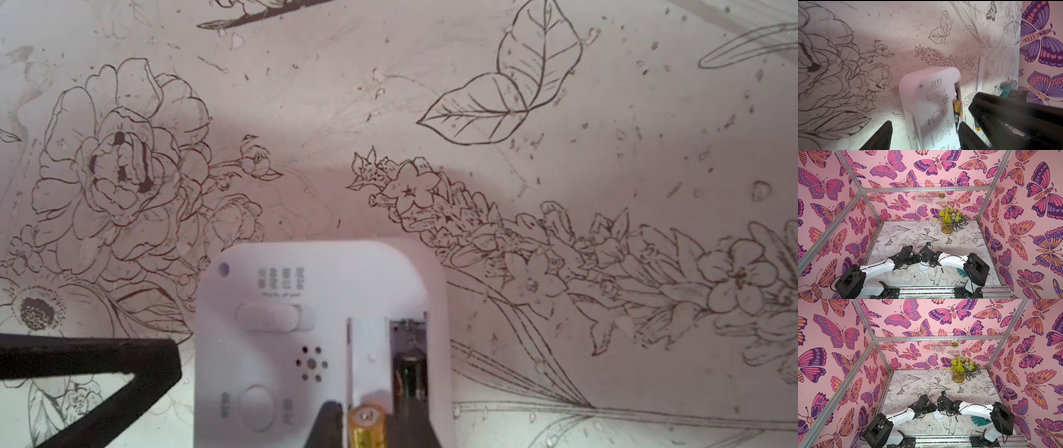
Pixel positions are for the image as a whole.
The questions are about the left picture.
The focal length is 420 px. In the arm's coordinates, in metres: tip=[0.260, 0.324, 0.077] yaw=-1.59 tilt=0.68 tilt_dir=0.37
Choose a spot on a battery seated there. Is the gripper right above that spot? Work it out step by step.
Battery seated there: at (410, 373)
Going straight down, the gripper lands at: (393, 397)
Offset right in the image ≈ 0.004 m
Offset up in the image ≈ 0.006 m
Image right, in the arm's axes = (cos(yaw), sin(yaw)) = (cos(-1.59), sin(-1.59)) = (-0.019, -1.000)
Image up, in the arm's axes = (-sin(yaw), cos(yaw)) = (1.000, -0.019)
Move = offset right × image right + offset up × image up = 0.004 × (-0.019, -1.000) + 0.006 × (1.000, -0.019) = (0.006, -0.004) m
New position = tip + move = (0.260, 0.324) + (0.006, -0.004) = (0.266, 0.320) m
Distance to move = √(0.006² + (-0.004)²) = 0.007 m
Lined up (within 0.02 m)? 0.007 < 0.02, so yes
